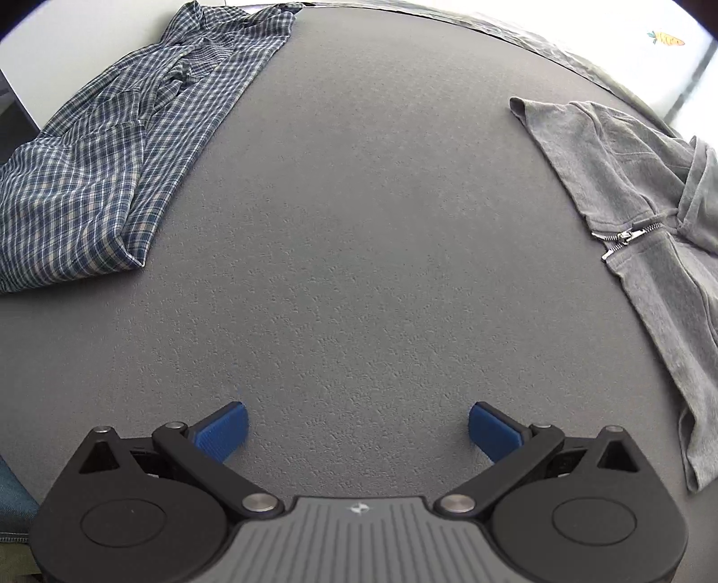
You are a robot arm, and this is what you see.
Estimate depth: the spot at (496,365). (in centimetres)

16.6 centimetres

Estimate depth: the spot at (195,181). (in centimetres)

20.7 centimetres

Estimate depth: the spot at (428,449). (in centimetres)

15.0 centimetres

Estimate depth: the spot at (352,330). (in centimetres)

17.1 centimetres

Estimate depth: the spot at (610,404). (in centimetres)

15.8 centimetres

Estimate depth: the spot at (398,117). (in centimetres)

23.7 centimetres

